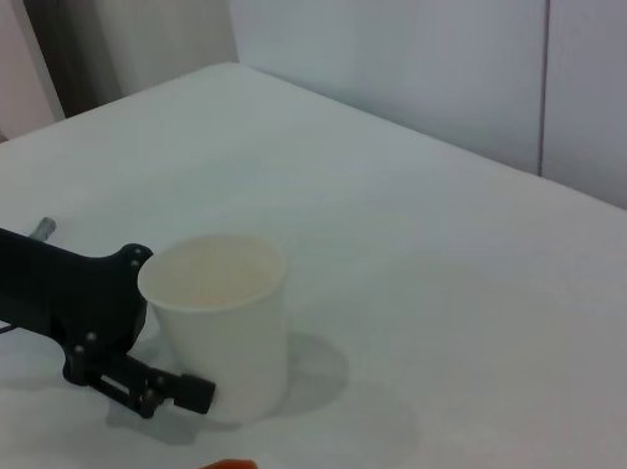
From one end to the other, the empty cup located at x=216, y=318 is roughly 9.9 centimetres.
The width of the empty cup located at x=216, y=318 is 6.3 centimetres.
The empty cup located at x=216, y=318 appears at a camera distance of 34.8 centimetres.
